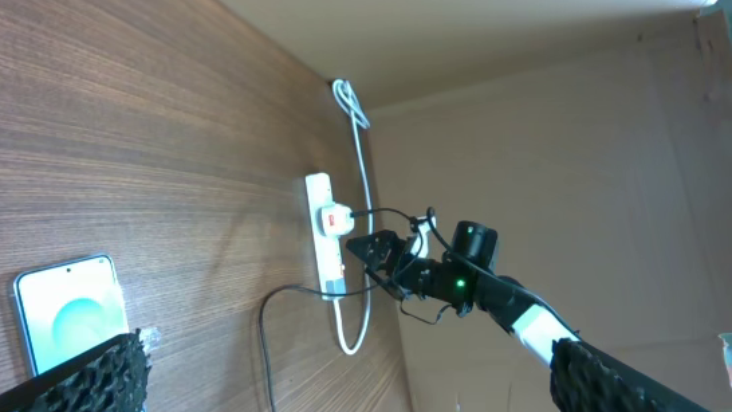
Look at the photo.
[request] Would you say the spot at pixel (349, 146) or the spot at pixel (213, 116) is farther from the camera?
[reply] The spot at pixel (349, 146).
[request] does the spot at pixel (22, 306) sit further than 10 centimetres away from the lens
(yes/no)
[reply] Yes.
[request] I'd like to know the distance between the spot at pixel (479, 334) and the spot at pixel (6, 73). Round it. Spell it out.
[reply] Ninety-seven centimetres.
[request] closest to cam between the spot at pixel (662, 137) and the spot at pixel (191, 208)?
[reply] The spot at pixel (191, 208).
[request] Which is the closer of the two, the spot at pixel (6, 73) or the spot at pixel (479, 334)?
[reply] The spot at pixel (6, 73).
